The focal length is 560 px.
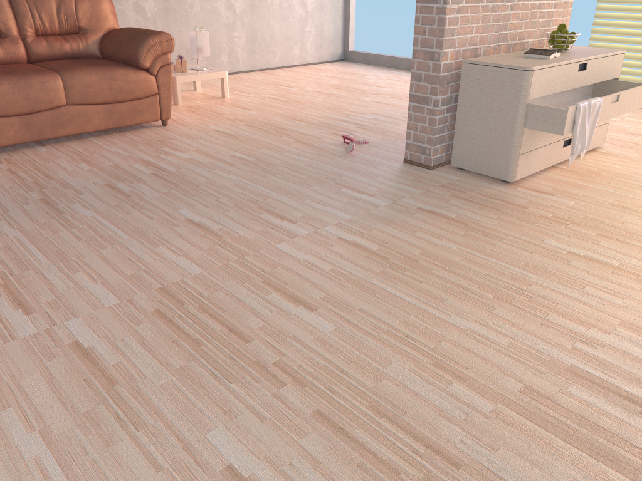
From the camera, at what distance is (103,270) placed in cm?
209

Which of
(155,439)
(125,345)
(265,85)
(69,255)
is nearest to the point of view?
(155,439)

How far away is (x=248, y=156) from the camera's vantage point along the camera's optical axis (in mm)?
3427

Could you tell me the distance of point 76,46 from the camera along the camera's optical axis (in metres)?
4.05

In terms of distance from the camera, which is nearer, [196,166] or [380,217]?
[380,217]

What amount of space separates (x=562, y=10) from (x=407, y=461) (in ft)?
11.2

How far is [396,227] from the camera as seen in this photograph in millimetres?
2475

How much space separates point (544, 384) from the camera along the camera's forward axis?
59.9 inches

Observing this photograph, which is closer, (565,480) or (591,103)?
(565,480)

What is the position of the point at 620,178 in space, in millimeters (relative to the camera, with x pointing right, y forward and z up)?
(1683, 3119, 350)

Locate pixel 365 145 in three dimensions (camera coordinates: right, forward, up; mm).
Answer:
(292, 3679, 629)

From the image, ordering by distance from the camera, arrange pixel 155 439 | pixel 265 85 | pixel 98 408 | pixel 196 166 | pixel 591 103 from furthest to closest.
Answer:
1. pixel 265 85
2. pixel 196 166
3. pixel 591 103
4. pixel 98 408
5. pixel 155 439

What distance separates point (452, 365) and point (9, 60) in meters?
3.68

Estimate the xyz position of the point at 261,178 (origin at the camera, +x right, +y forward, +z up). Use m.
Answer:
(-0.33, 3.07, 0.34)

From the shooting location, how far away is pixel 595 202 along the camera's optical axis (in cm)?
277

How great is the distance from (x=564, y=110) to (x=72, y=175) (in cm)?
261

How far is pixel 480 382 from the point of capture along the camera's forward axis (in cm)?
153

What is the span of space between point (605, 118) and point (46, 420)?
298 cm

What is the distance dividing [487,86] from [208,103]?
107 inches

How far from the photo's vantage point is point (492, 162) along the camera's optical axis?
119 inches

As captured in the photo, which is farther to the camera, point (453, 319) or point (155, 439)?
point (453, 319)

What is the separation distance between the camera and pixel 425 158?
10.6 feet

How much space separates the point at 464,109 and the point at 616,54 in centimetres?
111
